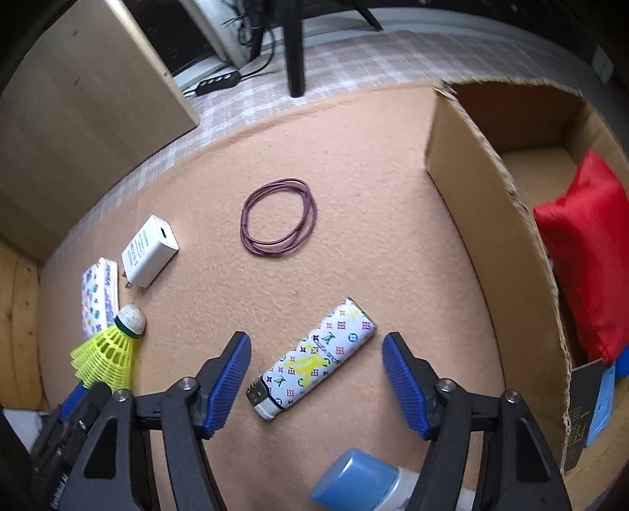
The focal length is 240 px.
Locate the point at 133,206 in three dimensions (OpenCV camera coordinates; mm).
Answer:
(-196, -72, 201)

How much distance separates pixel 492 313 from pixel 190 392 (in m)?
0.140

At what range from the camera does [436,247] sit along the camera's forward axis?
0.407 ft

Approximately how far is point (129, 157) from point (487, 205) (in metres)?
0.344

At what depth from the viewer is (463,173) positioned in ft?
0.287

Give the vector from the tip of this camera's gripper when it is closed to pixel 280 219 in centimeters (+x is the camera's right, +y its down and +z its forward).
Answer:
(-2.3, -7.1, 2.1)

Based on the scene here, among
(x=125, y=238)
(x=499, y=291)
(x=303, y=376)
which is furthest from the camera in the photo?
(x=125, y=238)

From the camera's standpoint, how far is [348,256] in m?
0.135

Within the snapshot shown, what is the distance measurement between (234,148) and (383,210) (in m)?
0.133

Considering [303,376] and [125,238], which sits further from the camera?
[125,238]

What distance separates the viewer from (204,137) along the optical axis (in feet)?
0.647

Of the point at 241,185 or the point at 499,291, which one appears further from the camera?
the point at 241,185

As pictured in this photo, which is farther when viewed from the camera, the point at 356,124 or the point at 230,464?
the point at 356,124

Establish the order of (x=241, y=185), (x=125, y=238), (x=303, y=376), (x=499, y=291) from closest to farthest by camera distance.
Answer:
(x=499, y=291), (x=303, y=376), (x=241, y=185), (x=125, y=238)

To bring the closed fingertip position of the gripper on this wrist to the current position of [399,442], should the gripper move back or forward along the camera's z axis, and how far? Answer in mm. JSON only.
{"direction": "back", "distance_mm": 23}

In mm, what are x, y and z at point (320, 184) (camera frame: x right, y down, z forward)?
(3, -57, 149)

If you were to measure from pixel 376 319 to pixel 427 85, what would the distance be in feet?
0.670

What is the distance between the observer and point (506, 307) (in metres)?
0.084

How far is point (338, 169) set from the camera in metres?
0.149

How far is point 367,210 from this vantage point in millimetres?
138

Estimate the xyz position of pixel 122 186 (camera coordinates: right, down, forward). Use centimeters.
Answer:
(-24.8, -11.2, 22.5)

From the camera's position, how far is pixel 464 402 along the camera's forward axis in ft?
0.199

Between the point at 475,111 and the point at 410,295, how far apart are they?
0.367 ft

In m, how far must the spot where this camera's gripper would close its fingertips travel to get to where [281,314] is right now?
0.025

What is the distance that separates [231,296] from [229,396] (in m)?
0.076

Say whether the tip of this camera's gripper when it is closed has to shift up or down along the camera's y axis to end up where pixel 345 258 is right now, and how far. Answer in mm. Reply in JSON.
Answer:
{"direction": "up", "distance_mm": 45}

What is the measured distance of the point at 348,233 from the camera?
5.43 inches
